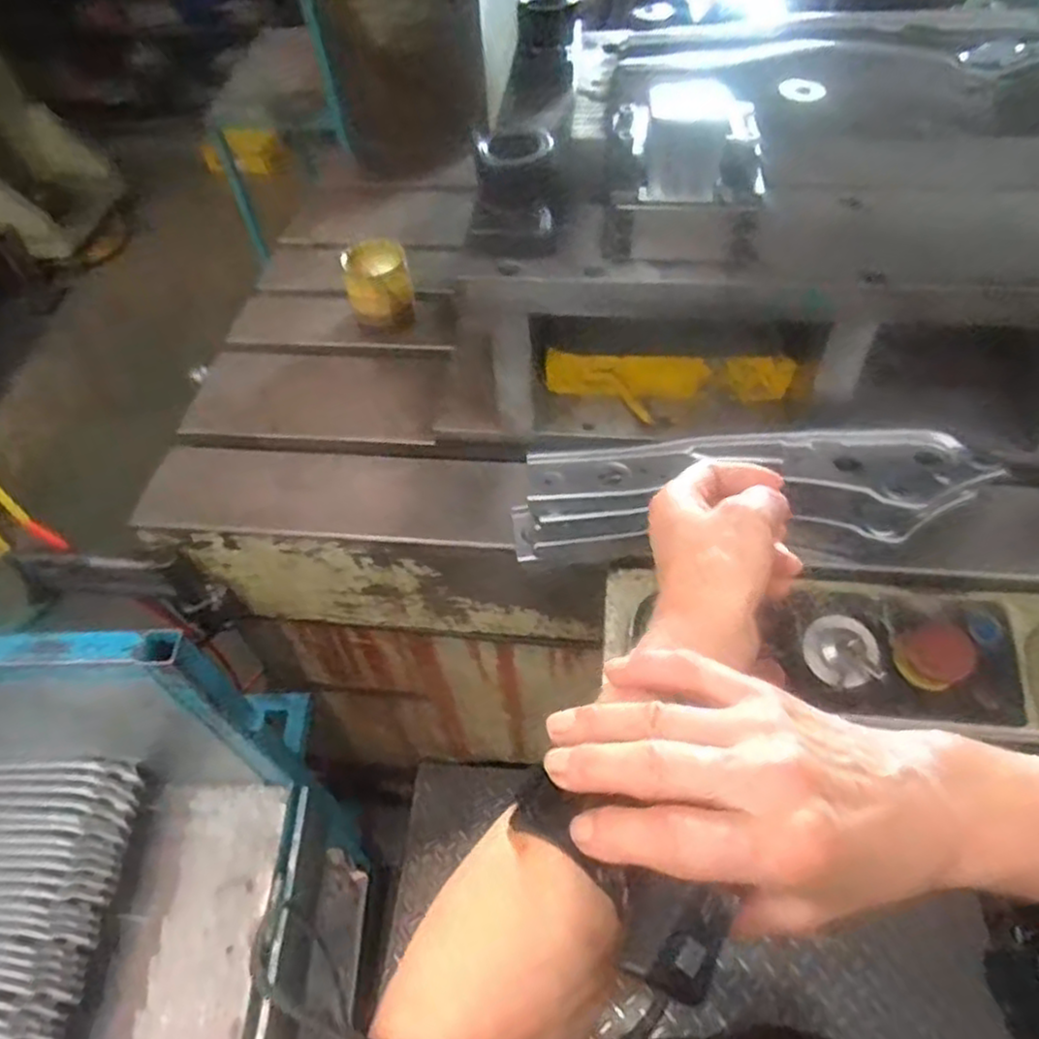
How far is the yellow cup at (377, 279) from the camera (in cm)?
95.7
